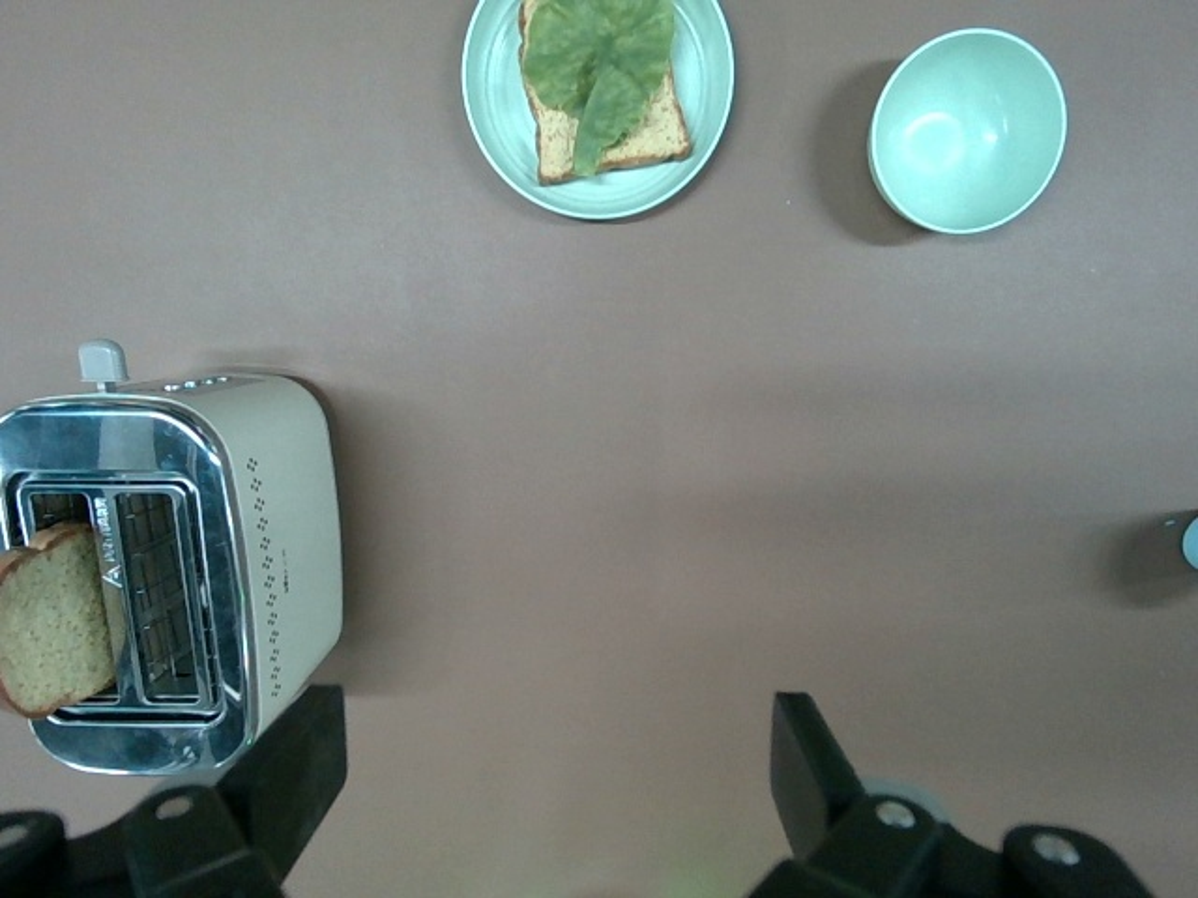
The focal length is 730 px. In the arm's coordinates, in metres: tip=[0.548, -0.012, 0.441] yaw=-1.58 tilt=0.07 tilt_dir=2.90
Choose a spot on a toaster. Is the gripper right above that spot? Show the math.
Toaster: pixel (197, 476)
Where the gripper would land: (601, 447)
Error right in the picture ≈ -0.236 m
Error up in the picture ≈ 0.011 m (measured parallel to the ground, though from here the point appears below the landing spot)
Picture right, in the arm's axes = (cos(yaw), sin(yaw)) = (cos(-1.58), sin(-1.58)) = (-0.009, -1.000)
Picture up, in the arm's axes = (-sin(yaw), cos(yaw)) = (1.000, -0.009)
Move = error right · picture right + error up · picture up = -0.236 · (-0.009, -1.000) + 0.011 · (1.000, -0.009) = (0.013, 0.236) m
New position = tip + move = (0.548, -0.012) + (0.013, 0.236) = (0.561, 0.224) m
Length of the move = √(0.013² + 0.236²) = 0.236 m
Lined up (within 0.02 m)? 0.236 ≥ 0.02, so no
